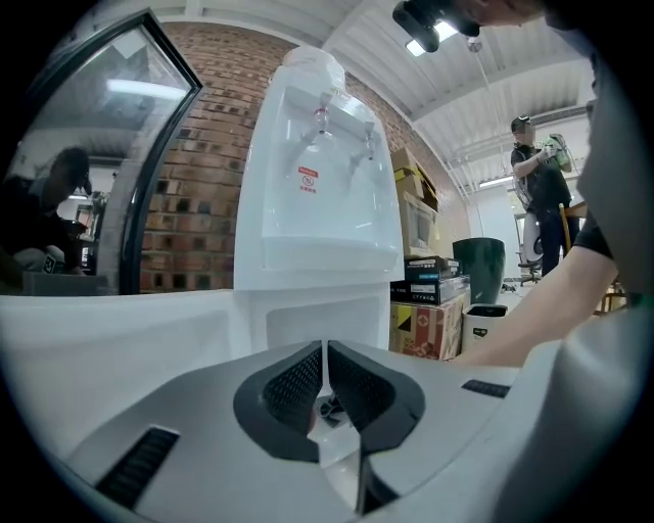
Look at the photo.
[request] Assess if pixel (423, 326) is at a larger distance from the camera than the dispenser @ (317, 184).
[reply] yes
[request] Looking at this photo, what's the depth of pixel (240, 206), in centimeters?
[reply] 13.5 centimeters
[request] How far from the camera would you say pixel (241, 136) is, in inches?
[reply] 17.7 inches
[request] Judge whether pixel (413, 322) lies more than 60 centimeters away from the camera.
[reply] no
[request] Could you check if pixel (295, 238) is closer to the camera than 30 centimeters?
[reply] yes
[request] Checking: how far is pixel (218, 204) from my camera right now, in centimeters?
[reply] 38.5 centimeters
